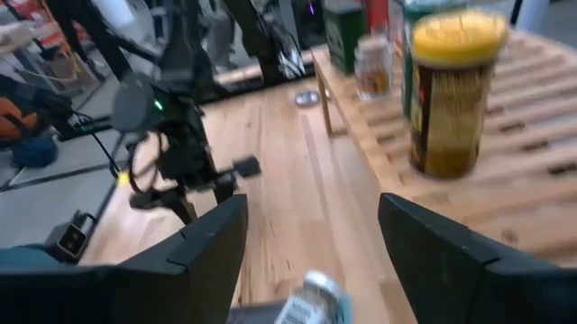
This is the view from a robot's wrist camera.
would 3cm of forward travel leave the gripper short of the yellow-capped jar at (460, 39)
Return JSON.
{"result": true}

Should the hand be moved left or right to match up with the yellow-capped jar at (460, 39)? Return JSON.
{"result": "right"}

